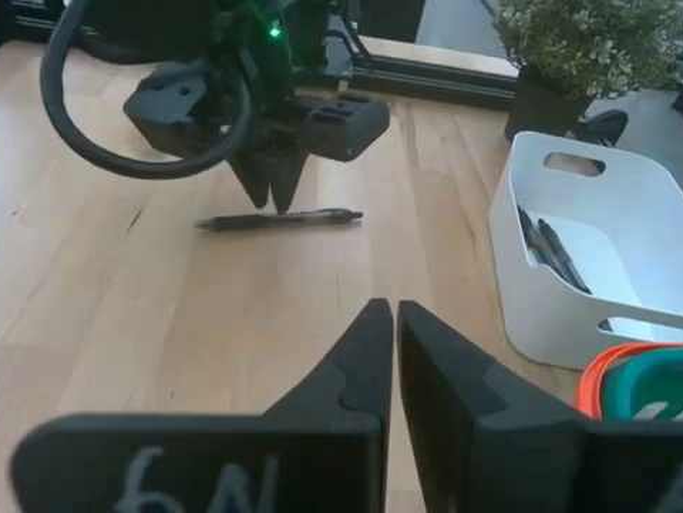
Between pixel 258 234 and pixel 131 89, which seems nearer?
pixel 258 234

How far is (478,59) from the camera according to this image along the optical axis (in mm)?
688

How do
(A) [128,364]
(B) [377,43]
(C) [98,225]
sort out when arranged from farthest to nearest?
(B) [377,43] > (C) [98,225] > (A) [128,364]

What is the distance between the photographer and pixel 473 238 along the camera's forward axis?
1.349ft

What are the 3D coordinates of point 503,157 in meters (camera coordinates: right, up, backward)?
(0.182, 0.112, -0.519)

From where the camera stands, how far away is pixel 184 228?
1.195 feet

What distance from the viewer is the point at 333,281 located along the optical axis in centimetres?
35.0

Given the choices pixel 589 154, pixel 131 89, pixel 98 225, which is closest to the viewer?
pixel 98 225

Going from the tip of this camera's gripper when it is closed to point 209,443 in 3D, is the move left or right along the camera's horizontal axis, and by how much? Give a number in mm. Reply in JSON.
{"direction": "left", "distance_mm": 22}

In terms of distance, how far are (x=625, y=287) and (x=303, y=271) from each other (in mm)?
277

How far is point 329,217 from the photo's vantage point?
15.74 inches

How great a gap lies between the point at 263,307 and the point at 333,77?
1.129ft

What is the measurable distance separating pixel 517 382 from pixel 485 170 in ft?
1.504

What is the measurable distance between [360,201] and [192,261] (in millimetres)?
161

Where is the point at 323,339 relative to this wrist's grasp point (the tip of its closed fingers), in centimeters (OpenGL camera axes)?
(-2.4, -3.8, -20.3)

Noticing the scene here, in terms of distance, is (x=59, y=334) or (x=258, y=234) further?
(x=258, y=234)

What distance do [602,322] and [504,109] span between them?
0.380m

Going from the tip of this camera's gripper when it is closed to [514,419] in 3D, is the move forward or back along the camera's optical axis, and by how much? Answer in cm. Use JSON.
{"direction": "back", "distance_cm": 5.1}

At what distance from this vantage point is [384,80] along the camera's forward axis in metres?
0.576

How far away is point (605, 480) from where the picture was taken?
3.8cm

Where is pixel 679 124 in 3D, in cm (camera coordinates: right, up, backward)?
(198.1, 77.2, -265.9)

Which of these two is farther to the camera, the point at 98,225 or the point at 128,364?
the point at 98,225

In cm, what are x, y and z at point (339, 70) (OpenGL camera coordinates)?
(-0.3, 22.6, -56.0)

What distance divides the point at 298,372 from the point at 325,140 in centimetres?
14.4

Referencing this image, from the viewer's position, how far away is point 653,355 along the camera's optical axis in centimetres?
22.1

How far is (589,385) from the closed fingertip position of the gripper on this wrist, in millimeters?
160

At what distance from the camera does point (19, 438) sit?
240 mm
